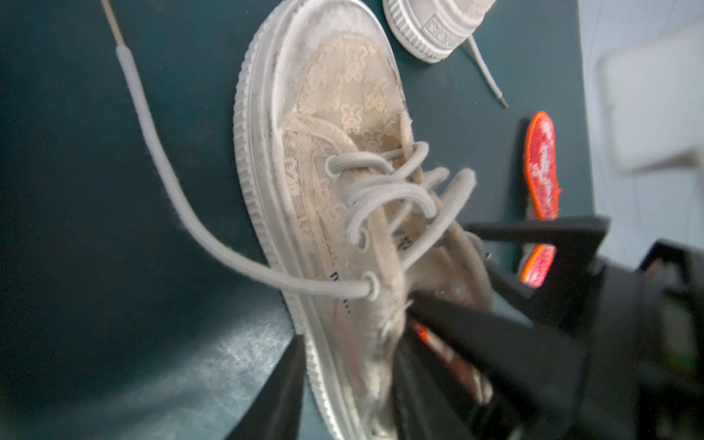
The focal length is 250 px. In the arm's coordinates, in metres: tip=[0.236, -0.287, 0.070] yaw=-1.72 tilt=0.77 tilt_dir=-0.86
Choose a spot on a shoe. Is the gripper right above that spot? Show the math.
Shoe: at (350, 219)
Spot straight below the gripper: (350, 354)
Gap right in the image ≈ -0.006 m
Gap up in the image ≈ 0.049 m
Image right, in the arm's axes = (cos(yaw), sin(yaw)) = (cos(-1.72), sin(-1.72)) = (-0.149, -0.989)
Image up, in the arm's axes = (-sin(yaw), cos(yaw)) = (0.989, -0.149)
Move = gap right · image right + gap up · image up = -0.006 · (-0.149, -0.989) + 0.049 · (0.989, -0.149) = (0.049, -0.001) m
New position = tip + move = (0.236, -0.287) + (0.049, -0.001) = (0.285, -0.288) m
Length of the move = √(0.049² + (-0.001)²) = 0.049 m
Lined up (within 0.02 m)? 0.049 ≥ 0.02, so no
